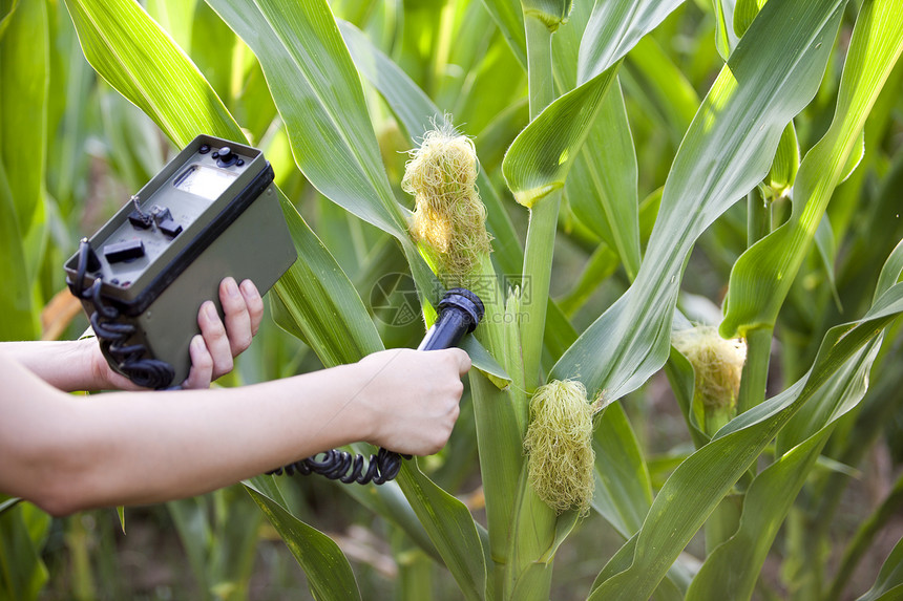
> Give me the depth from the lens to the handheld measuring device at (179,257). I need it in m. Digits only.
0.689
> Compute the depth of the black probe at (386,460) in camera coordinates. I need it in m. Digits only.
0.744
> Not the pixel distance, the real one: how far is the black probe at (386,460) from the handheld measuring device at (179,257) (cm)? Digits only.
21.6
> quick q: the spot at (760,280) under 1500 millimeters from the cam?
yes
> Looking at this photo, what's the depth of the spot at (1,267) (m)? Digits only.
1.096
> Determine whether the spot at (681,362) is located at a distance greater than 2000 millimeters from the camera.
no
